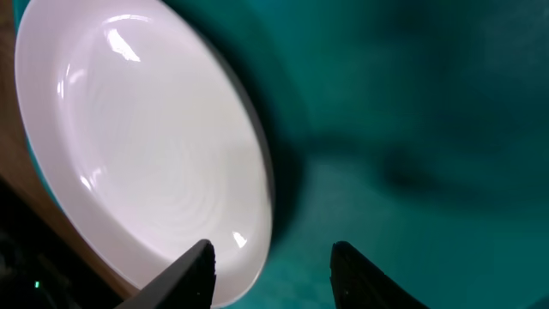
Query: how far ahead of the gripper tips is the plate at column 140, row 119 along its axis
Give it in cm. Leave out the unit.
Result: 8.0
Query: End effector frame, image vertical: up or down toward the plate at column 140, row 119?
Result: up
Query: Can you confirm the plate at column 140, row 119 lies to the right of the end effector?
Result: nope
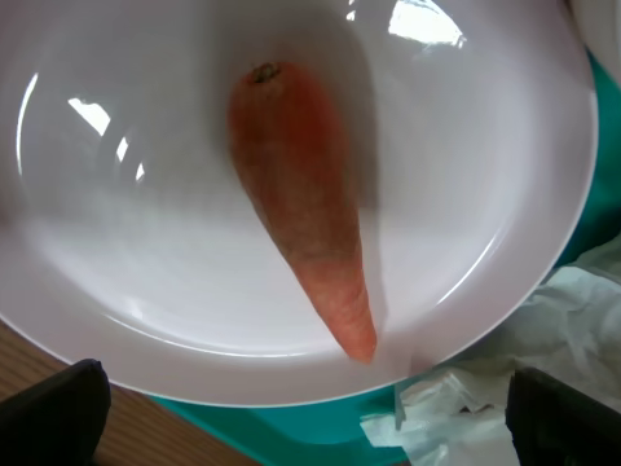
Query: how far ahead of the gripper tips is the plate at column 98, row 232 along its axis
Give it in cm. Leave out the unit.
Result: 5.4
Query: End effector frame, image vertical: up or down toward the plate at column 98, row 232?
Result: up
Query: Can you confirm the plate at column 98, row 232 lies to the right of the end effector?
Result: nope
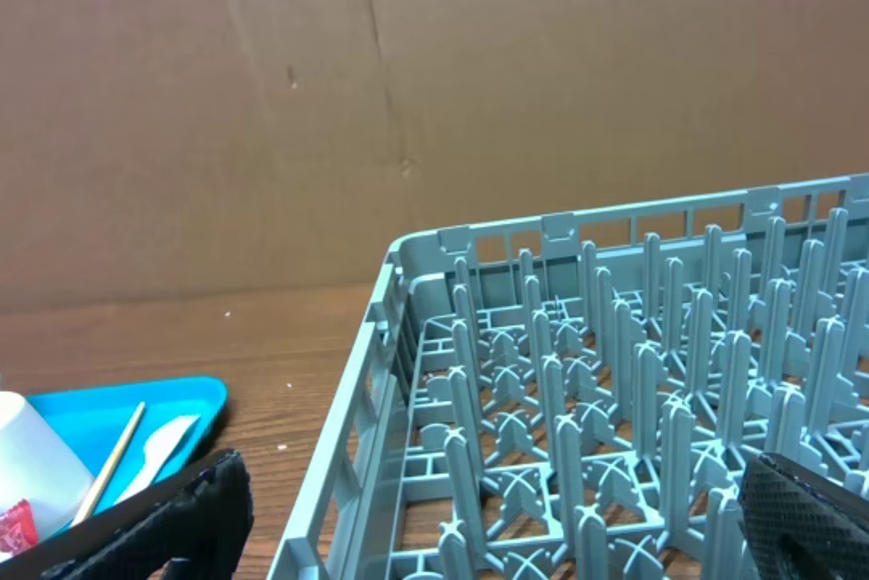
Query: how far ahead of the gripper tips is the red wrapper at column 12, row 534 along its axis
Give it in cm. Leave out the unit.
Result: 14.1
Query: End effector frame, image vertical: up or down toward the red wrapper at column 12, row 534?
Result: down
Query: Can you confirm the red wrapper at column 12, row 534 lies to the right of the end effector?
Result: nope
